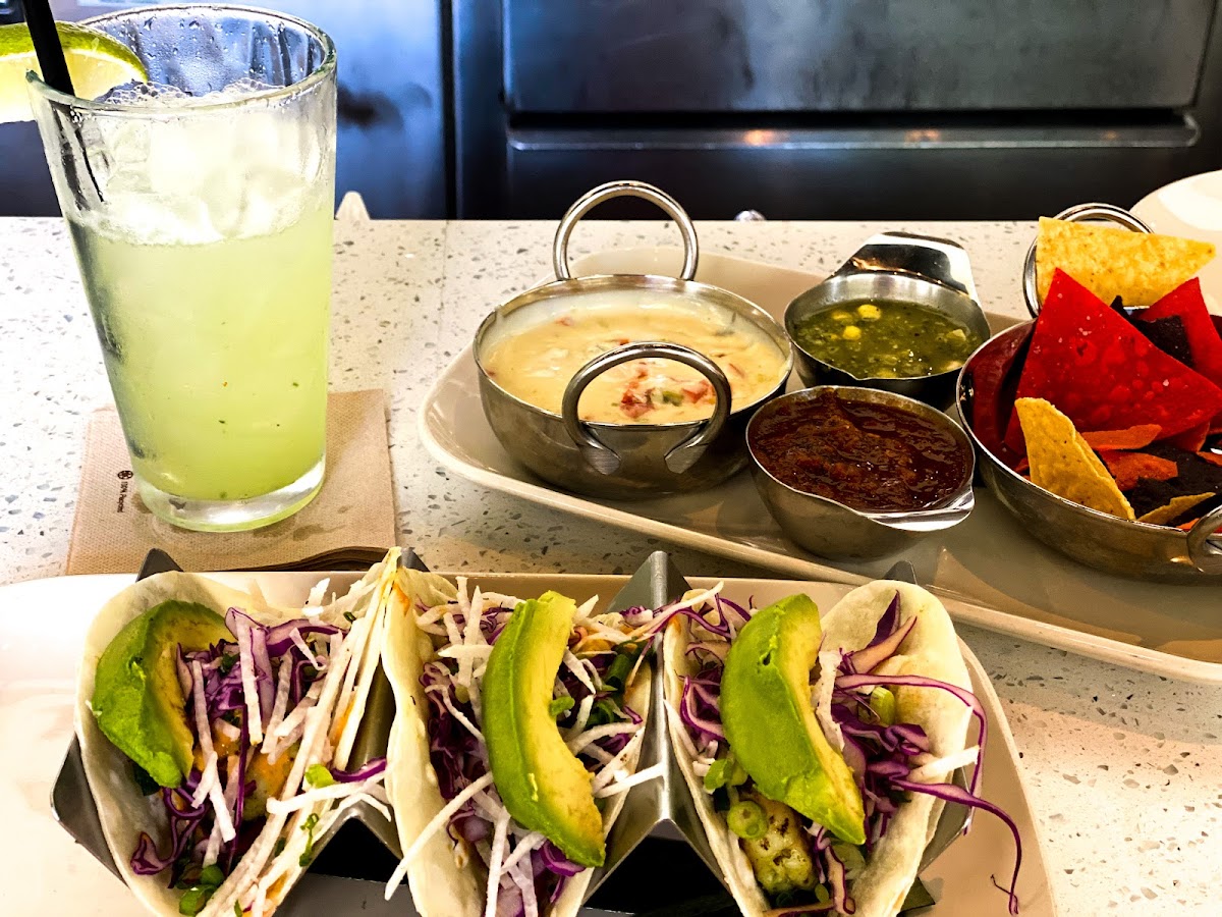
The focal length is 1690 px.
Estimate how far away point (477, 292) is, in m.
0.700
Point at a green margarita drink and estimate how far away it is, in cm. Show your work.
Pixel: (208, 252)
Edge pixels: (189, 6), (230, 527)
Size in pixels = √((230 - 189)² + (527 - 6)²) = 523 px
True size ≈ 15.9 cm
Distance from the camera = focal length × true size / size in pixels = 1690 × 15.9 / 523 = 51.4 cm
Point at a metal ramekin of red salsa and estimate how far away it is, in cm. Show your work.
Pixel: (861, 450)
Edge pixels: (751, 430), (970, 467)
Size in pixels = √((970 - 751)² + (467 - 430)²) = 222 px
True size ≈ 7.2 cm
Distance from the camera = focal length × true size / size in pixels = 1690 × 7.2 / 222 = 54.8 cm
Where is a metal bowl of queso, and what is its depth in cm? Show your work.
Pixel: (628, 372)
Edge pixels: (479, 372), (789, 369)
Size in pixels = √((789 - 479)² + (372 - 369)²) = 310 px
True size ≈ 10.7 cm
Distance from the camera = focal length × true size / size in pixels = 1690 × 10.7 / 310 = 58.3 cm
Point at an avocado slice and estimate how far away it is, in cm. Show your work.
Pixel: (536, 732)
Edge pixels: (518, 606), (569, 858)
Size in pixels = √((569 - 518)² + (858 - 606)²) = 257 px
True size ≈ 6.3 cm
Distance from the camera = focal length × true size / size in pixels = 1690 × 6.3 / 257 = 41.4 cm
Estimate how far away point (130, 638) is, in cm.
43.0
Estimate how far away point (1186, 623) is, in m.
0.519
